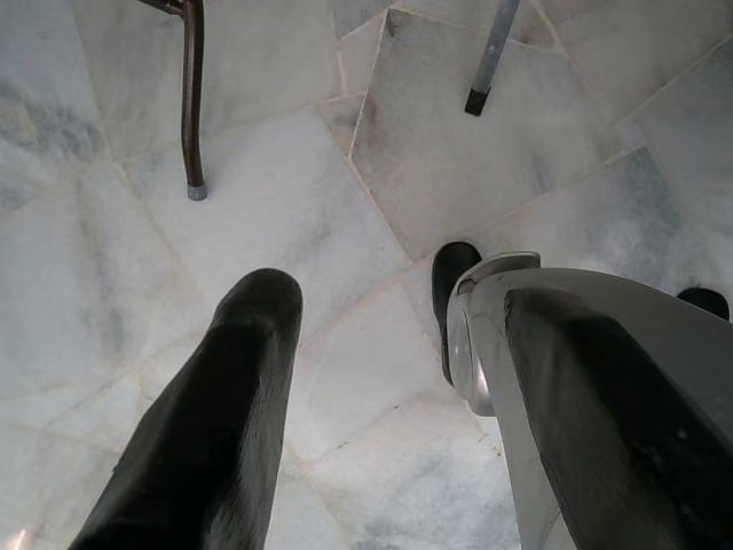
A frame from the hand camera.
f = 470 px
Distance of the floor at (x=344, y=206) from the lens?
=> 62.4 centimetres
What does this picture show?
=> Two dark gripper fingers reach over a pale stone floor, with a curved grey object beside the right finger and thin legs standing near the top.
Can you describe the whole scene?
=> The camera looks down at a floor of irregular white and grey stone tiles with marbled veining. Two dark gripper fingers extend up from the bottom, and a smooth grey object with black feet sits by the right one. At the top, a brown leg with a grey tip is on the left and a grey leg with a black tip is on the right.
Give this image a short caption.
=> Gripper fingers above a marbled stone floor
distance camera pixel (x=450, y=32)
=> 59.8 centimetres
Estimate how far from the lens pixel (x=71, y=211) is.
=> 67.2 centimetres
